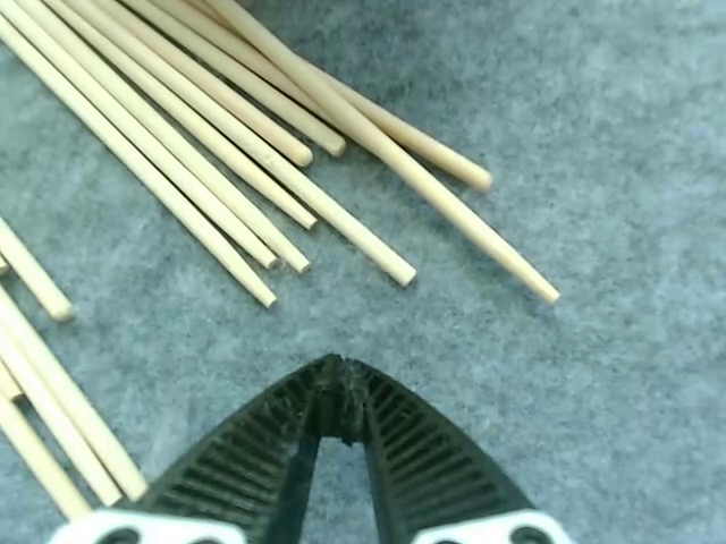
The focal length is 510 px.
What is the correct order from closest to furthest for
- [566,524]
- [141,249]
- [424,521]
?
[424,521] → [566,524] → [141,249]

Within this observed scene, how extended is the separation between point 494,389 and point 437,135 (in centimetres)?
7.3

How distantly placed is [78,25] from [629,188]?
0.568 ft

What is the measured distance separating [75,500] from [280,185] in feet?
0.33

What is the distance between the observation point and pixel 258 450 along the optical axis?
93 millimetres

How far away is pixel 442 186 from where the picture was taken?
141mm

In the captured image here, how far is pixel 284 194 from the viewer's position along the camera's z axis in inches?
5.74

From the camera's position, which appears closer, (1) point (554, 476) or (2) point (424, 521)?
(2) point (424, 521)

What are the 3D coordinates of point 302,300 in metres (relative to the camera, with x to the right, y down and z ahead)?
(-0.021, 0.008, 0.144)

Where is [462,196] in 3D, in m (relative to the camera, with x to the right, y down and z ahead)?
(0.024, -0.022, 0.144)

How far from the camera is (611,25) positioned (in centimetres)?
15.0

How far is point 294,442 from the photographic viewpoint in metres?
0.10

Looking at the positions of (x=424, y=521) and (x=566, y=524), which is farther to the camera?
(x=566, y=524)

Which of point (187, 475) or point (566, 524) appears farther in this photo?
point (566, 524)

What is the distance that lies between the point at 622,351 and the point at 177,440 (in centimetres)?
12.2

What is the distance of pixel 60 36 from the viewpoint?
160 mm

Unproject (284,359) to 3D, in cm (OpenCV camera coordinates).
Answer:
(-2.5, 2.4, 14.1)

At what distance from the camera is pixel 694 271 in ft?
0.45

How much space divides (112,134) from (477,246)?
11.2 centimetres

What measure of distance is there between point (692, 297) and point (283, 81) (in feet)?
0.42

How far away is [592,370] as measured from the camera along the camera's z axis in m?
0.14

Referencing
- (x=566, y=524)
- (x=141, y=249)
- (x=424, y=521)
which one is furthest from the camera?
(x=141, y=249)

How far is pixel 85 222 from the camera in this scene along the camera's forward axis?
0.15 metres
